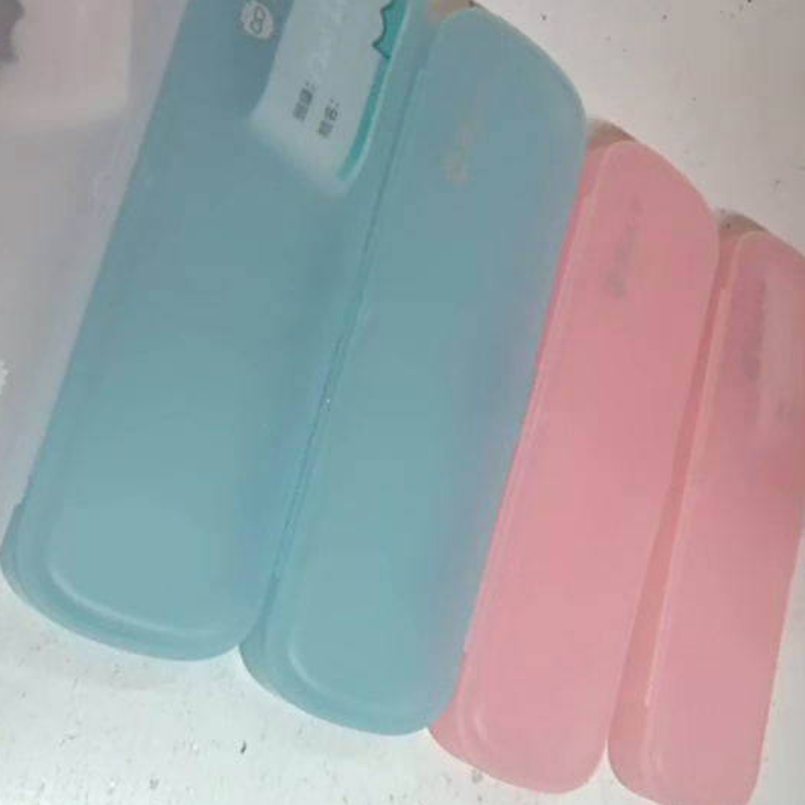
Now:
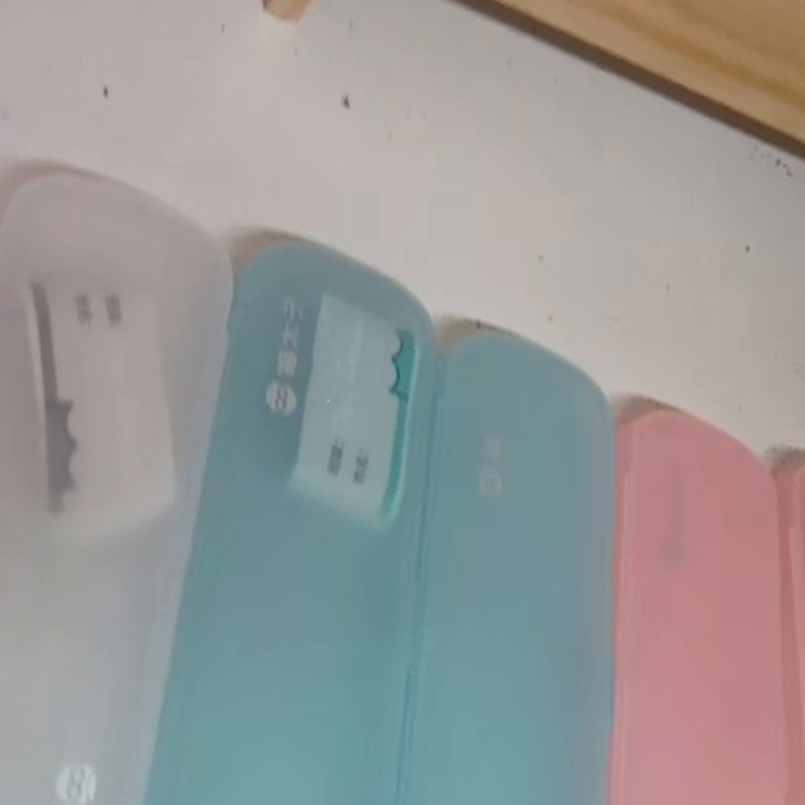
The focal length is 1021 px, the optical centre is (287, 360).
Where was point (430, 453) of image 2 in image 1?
[399, 125]
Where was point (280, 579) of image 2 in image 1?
[224, 217]
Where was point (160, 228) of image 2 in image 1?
out of view
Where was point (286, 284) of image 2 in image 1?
out of view
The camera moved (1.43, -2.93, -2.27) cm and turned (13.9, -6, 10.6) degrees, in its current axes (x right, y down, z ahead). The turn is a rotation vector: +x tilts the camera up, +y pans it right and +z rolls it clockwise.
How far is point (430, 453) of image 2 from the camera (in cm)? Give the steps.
In image 1: (399, 125)
Lens distortion: small, but non-square pixels can throw off triangulation
Depth by eye ~ 35.0 cm
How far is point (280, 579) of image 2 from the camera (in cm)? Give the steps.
In image 1: (224, 217)
Lens distortion: small, but non-square pixels can throw off triangulation
Depth by eye ~ 30.9 cm
